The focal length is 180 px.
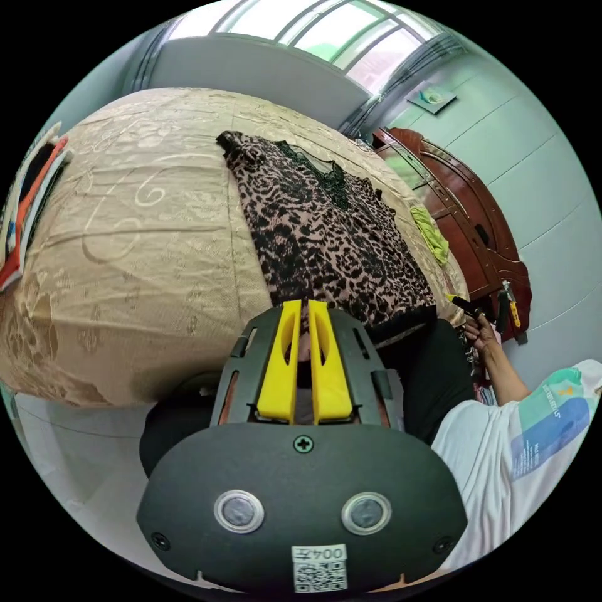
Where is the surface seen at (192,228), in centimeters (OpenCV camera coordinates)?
(-18.1, -12.6, 24.0)

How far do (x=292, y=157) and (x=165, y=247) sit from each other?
1.949 feet

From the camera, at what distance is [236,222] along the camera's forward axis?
0.292m

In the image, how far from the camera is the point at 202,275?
0.225m

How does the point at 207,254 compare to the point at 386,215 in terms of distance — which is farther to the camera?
the point at 386,215

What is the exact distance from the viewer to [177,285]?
20.1cm

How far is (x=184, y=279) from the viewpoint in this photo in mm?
209

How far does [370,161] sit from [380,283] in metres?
1.708

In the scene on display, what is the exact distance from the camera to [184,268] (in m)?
0.213

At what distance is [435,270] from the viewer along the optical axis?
862 millimetres

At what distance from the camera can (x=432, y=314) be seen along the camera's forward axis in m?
0.592

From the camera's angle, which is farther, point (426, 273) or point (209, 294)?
point (426, 273)

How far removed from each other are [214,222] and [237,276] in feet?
0.379

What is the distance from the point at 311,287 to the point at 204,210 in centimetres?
24.6

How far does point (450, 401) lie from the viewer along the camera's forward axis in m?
0.371

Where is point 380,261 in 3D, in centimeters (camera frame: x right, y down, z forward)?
(23.5, -13.7, 50.1)

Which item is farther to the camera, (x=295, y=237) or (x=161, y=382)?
(x=295, y=237)

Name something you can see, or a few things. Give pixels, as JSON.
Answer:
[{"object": "bed", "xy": [145, 238]}]
